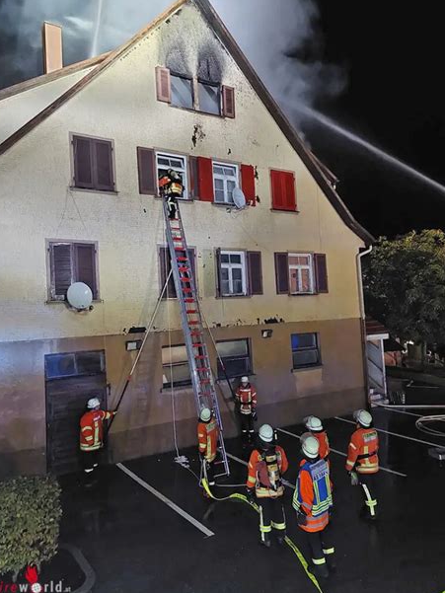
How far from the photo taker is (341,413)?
14259 mm

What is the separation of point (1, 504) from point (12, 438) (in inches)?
177

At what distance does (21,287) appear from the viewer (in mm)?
9356

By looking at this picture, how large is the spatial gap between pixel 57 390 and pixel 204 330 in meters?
3.92

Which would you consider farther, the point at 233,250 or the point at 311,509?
the point at 233,250

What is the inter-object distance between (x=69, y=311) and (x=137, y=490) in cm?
403

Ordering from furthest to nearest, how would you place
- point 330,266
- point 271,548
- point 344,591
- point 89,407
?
point 330,266
point 89,407
point 271,548
point 344,591

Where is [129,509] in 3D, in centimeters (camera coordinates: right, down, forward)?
(-162, 373, 786)

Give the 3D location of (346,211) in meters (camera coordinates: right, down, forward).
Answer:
(4.08, -2.79, 14.65)

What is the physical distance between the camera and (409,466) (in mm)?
9571

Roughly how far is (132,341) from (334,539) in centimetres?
606

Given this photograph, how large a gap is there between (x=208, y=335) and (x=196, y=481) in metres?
3.86

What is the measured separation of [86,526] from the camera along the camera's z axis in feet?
23.8

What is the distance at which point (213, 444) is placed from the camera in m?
8.22

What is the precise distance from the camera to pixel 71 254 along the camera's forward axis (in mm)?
10020

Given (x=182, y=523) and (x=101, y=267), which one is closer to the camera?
(x=182, y=523)

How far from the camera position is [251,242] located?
12.8 meters

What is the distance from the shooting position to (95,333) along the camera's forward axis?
10167 mm

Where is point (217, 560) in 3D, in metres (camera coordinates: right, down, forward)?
(-0.07, 3.58, 6.09)

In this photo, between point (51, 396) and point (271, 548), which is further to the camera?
point (51, 396)

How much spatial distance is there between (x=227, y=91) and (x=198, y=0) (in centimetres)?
240

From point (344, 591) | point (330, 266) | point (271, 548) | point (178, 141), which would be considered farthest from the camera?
point (330, 266)

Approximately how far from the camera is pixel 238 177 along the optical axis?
12848mm
